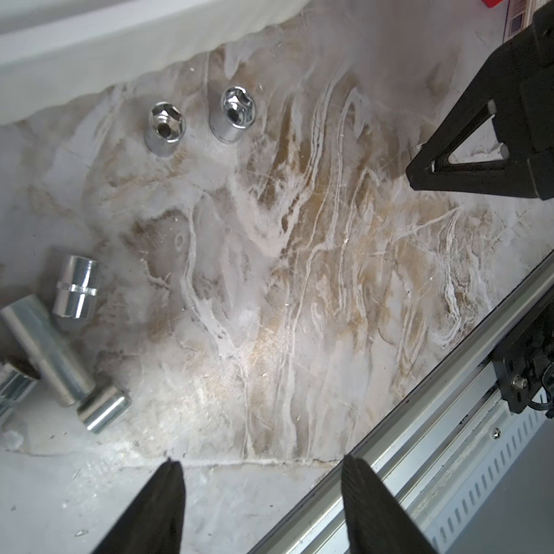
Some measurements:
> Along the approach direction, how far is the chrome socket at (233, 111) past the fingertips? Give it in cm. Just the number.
12.5
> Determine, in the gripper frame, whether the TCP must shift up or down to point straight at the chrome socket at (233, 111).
up
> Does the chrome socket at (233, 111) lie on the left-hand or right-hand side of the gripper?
left
